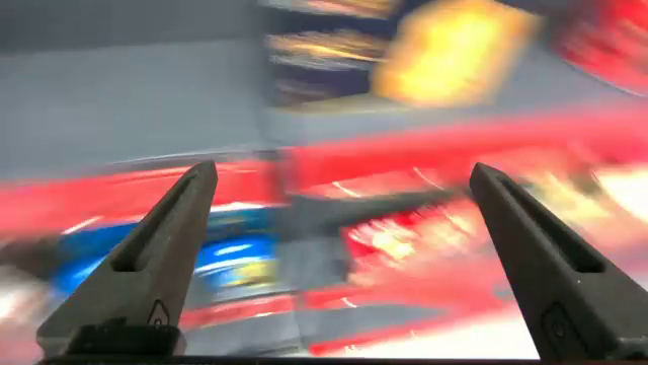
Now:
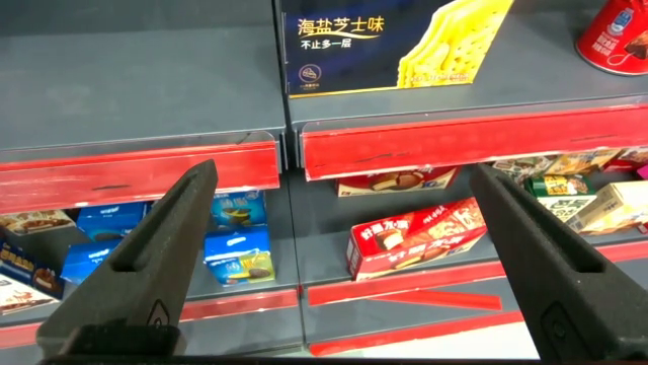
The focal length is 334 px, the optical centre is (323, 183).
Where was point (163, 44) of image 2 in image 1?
[153, 59]
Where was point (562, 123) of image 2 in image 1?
[557, 134]
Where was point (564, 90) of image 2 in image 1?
[559, 101]
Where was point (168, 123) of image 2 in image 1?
[159, 143]
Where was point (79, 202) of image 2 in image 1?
[71, 224]
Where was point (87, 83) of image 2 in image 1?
[76, 102]
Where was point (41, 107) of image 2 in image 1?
[29, 129]
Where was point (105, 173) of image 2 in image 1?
[97, 196]
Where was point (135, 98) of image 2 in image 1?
[125, 118]
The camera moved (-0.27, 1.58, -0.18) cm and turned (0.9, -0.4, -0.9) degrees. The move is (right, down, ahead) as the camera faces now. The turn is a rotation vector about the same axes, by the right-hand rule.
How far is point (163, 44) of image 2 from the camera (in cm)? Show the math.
In image 1: (153, 59)
Lens distortion: small
With the camera's turn undone = (153, 59) rotated by (-0.9, 0.4, 0.9) degrees = (159, 63)
Shift in y = 63 − 44 = 19 px
Pixels from centre = 63 − 183 = -120 px
Depth = (focal length × move down − pixels from centre × move ahead) / shift = (334 × 1.58 − (-120) × (-0.18)) / 19 = (527.72 − 21.6) / 19 = 506.12 / 19 = 26.6 cm
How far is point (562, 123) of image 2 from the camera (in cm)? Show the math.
In image 1: (557, 134)
Lens distortion: small
With the camera's turn undone = (557, 134) rotated by (-0.9, 0.4, 0.9) degrees = (561, 143)
Shift in y = 143 − 123 = 20 px
Pixels from centre = 143 − 183 = -40 px
Depth = (focal length × move down − pixels from centre × move ahead) / shift = (334 × 1.58 − (-40) × (-0.18)) / 20 = (527.72 − 7.2) / 20 = 520.52 / 20 = 26.0 cm
